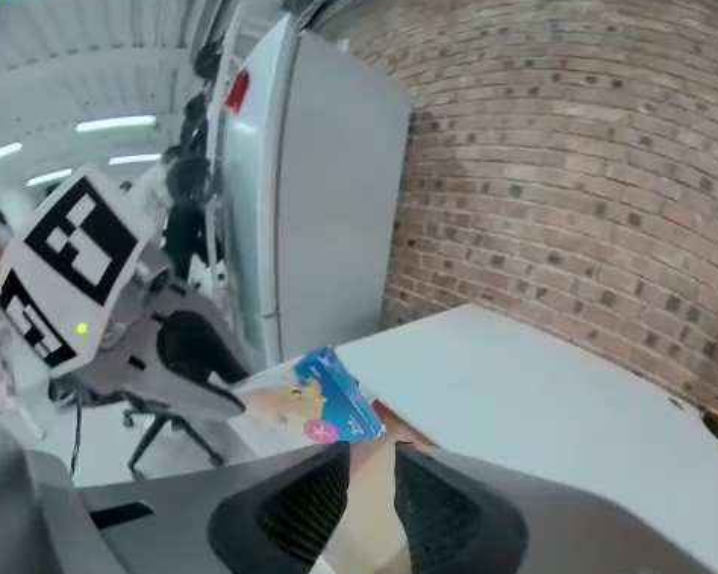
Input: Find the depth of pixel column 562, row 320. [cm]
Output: 54.0 cm
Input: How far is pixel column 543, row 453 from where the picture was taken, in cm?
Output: 20.3 cm
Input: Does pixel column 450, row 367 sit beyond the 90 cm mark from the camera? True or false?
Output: False
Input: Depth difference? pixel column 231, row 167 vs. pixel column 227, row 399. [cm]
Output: 57.8 cm
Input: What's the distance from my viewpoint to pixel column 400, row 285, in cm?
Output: 101.1 cm
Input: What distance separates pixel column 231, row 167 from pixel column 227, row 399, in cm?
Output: 84.5 cm
